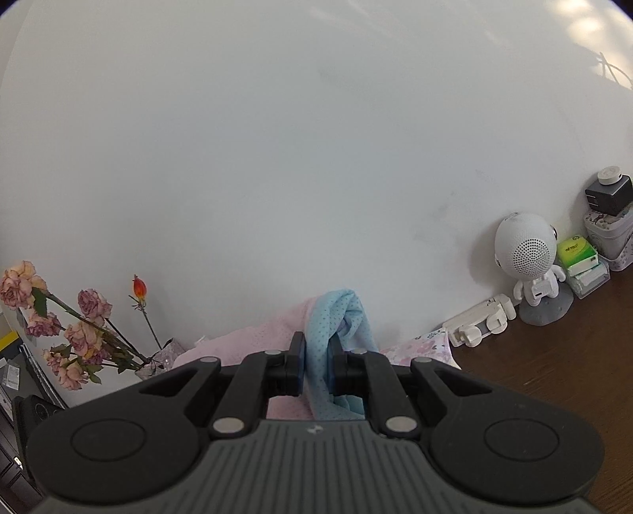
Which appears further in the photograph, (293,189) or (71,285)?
(71,285)

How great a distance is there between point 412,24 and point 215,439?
43.1 centimetres

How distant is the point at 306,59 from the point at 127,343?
621mm

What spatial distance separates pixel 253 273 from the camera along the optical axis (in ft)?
1.56

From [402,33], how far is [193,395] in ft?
1.36

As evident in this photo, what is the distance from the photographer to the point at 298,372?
0.09 metres

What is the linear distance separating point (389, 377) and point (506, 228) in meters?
0.30

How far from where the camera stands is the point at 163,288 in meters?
0.56

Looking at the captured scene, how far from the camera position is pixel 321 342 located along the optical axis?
116 mm

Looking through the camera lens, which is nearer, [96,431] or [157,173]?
[96,431]

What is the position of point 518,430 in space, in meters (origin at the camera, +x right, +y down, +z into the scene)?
(0.043, 0.035, 0.045)

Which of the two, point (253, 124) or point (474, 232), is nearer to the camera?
point (474, 232)

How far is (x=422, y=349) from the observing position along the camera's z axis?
27.7 centimetres

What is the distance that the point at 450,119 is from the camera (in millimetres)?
305

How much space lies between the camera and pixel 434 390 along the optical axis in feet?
0.22

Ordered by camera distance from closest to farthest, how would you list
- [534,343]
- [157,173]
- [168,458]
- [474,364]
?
[168,458] < [534,343] < [474,364] < [157,173]

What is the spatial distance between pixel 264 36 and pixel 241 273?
379 mm

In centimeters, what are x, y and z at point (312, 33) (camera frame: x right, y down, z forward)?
(-0.5, -31.5, 30.7)

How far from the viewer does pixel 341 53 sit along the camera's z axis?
310 millimetres

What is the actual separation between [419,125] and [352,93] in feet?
0.31

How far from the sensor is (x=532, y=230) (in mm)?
261

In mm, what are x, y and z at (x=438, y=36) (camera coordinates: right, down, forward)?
(154, -289, 264)

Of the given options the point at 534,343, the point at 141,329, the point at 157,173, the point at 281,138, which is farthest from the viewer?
the point at 141,329
